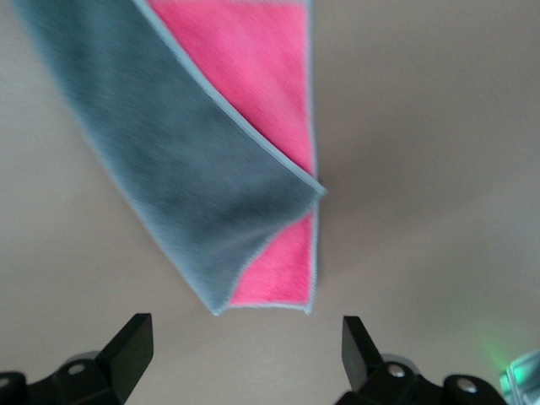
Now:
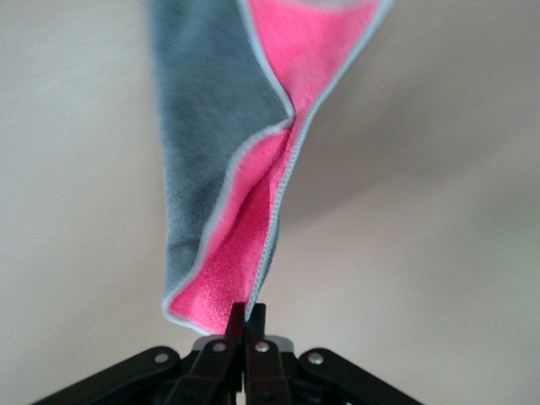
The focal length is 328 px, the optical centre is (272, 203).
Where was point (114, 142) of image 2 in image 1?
[6, 212]
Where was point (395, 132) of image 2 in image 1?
[322, 228]
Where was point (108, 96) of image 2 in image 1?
[1, 164]
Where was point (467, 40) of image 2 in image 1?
[398, 148]
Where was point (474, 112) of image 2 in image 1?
[403, 215]
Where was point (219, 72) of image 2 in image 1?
[134, 153]
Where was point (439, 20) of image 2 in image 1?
[371, 126]
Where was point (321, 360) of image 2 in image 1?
on the gripper
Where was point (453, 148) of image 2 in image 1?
[381, 247]
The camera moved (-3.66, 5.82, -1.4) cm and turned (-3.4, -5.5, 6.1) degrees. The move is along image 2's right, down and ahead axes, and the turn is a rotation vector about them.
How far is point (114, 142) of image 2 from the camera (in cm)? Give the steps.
Same point in image 1: (6, 212)
Lens distortion: small
Without the rotation = (6, 212) rotated by (3.4, 5.5, -6.1) degrees = (56, 217)
Parallax in y = 217 - 142 = 75 px
Pixels from centre = 217 - 203 = 14 px
Depth = (focal length × move down - pixels from centre × move ahead) / parallax = (328 × 5.82 - 14 × (-1.4)) / 75 = (1908.96 - (-19.6)) / 75 = 1928.56 / 75 = 25.7 cm
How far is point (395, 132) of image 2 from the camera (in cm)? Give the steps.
Same point in image 1: (322, 228)
Lens distortion: small
Without the rotation = (322, 228) rotated by (3.4, 5.5, -6.1) degrees = (356, 202)
Parallax in y = 202 - 132 = 70 px
Pixels from centre = 202 - 203 = -1 px
Depth = (focal length × move down - pixels from centre × move ahead) / parallax = (328 × 5.82 - (-1) × (-1.4)) / 70 = (1908.96 - 1.4) / 70 = 1907.56 / 70 = 27.3 cm
